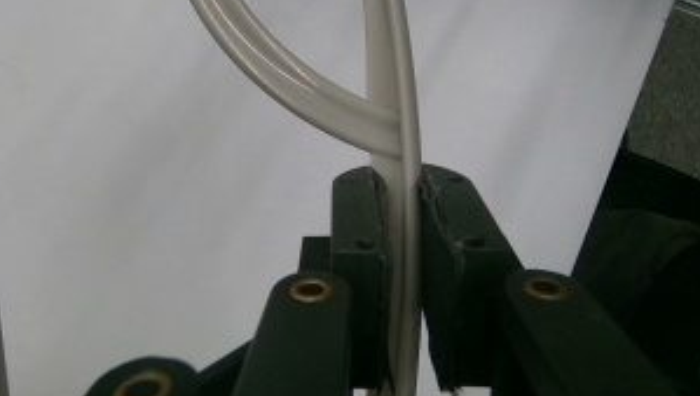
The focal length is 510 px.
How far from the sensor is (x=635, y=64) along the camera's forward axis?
31.9cm

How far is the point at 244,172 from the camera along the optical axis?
29.3 cm

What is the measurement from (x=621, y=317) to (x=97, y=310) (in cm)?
33.3

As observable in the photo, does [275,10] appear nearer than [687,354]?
No

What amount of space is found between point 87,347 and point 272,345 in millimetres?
238

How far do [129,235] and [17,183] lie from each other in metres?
0.08

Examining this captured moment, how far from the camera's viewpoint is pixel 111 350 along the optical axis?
0.843ft

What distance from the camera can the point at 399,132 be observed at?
0.11 metres

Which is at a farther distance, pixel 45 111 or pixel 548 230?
pixel 45 111

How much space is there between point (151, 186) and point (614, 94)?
0.28m

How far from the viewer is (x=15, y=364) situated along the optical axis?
25.4cm

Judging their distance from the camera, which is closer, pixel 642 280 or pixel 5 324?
pixel 5 324

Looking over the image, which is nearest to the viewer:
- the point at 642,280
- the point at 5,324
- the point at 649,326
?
the point at 5,324

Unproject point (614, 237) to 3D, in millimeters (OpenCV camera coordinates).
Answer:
(193, 29, 373)

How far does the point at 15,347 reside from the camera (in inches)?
10.13

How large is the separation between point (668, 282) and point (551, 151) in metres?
0.15

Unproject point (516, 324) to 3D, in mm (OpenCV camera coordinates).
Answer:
(22, 17, 68)

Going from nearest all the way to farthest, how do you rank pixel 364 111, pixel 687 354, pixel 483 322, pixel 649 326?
pixel 483 322
pixel 364 111
pixel 687 354
pixel 649 326

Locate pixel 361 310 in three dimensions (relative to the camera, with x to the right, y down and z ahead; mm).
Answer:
(2, 17, 80)

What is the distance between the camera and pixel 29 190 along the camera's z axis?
0.950 ft

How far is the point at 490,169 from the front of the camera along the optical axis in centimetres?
29.2

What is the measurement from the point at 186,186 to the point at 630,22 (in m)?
0.30

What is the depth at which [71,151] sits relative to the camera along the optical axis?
0.30 meters
